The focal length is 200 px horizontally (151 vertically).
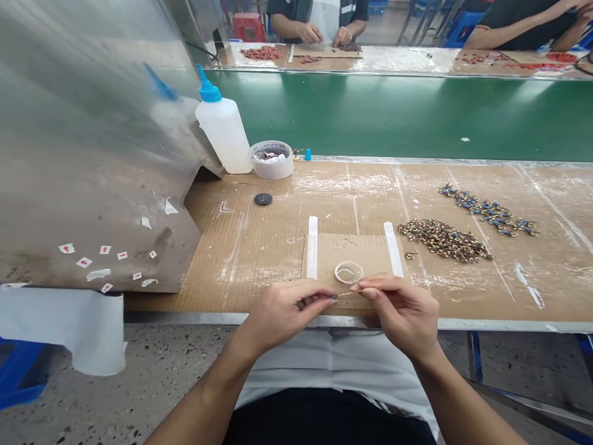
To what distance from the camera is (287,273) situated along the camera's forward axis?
303mm

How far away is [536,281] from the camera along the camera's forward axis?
290mm

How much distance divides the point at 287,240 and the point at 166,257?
0.170m

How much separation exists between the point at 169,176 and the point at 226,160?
14.3 cm

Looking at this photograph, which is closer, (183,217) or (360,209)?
(183,217)

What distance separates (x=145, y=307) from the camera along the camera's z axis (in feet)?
0.921

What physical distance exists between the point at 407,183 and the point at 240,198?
0.342 metres

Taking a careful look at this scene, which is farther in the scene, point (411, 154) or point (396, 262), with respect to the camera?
point (411, 154)

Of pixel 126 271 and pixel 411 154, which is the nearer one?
pixel 126 271

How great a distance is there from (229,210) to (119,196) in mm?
182

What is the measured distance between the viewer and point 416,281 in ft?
0.952

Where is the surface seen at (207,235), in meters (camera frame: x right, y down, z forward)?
(-0.150, 0.030, 0.338)

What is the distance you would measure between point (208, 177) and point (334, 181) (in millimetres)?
261

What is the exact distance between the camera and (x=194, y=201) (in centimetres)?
38.0

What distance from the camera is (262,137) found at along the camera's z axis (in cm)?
128.4

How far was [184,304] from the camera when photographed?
0.281 m

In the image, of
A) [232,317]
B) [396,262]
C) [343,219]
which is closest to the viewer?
[232,317]

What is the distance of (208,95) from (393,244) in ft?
1.308

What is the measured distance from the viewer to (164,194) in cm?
24.6

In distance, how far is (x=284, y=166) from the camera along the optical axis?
0.388 meters

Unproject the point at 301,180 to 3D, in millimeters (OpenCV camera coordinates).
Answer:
(11, -116, 404)

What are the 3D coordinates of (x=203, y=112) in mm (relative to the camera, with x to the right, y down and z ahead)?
(-136, -214, 290)

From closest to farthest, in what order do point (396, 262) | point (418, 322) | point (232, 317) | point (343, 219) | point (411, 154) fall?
point (418, 322), point (232, 317), point (396, 262), point (343, 219), point (411, 154)
